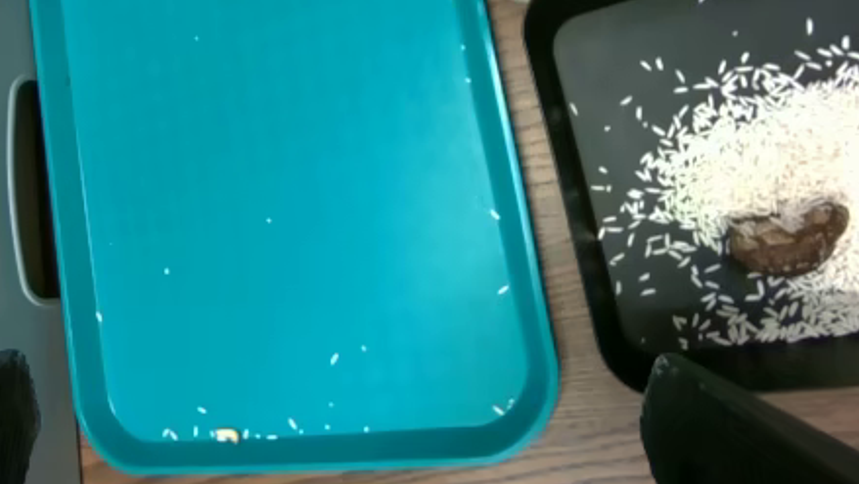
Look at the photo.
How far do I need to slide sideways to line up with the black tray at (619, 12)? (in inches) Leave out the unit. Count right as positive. 5.3
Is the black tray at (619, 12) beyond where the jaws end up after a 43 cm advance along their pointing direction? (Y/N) N
